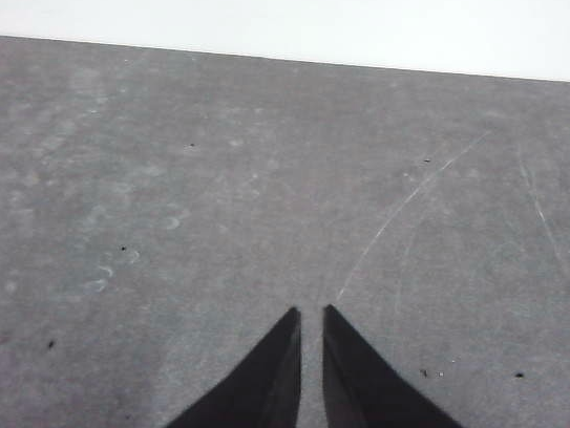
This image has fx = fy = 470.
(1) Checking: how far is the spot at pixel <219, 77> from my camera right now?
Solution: I'd estimate 0.613 m.
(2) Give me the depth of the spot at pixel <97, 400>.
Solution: I'd say 0.231 m.
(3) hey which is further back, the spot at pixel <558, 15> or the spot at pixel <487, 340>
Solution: The spot at pixel <558, 15> sits farther back.
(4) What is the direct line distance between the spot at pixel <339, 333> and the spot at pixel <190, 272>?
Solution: About 0.216 m apart.
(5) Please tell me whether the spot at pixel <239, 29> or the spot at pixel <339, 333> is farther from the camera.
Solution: The farther one is the spot at pixel <239, 29>.
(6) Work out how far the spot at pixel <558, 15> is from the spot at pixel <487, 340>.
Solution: Approximately 0.561 m.
